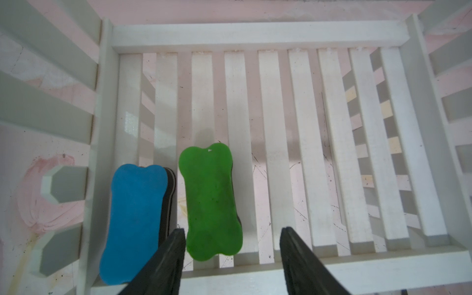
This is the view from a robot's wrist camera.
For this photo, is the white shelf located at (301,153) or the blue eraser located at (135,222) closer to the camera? The blue eraser.
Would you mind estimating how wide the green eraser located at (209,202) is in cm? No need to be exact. Approx. 3 cm.
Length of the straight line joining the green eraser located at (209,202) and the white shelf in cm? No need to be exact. Approx. 8 cm.
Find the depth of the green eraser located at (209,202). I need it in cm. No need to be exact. Approx. 11 cm.
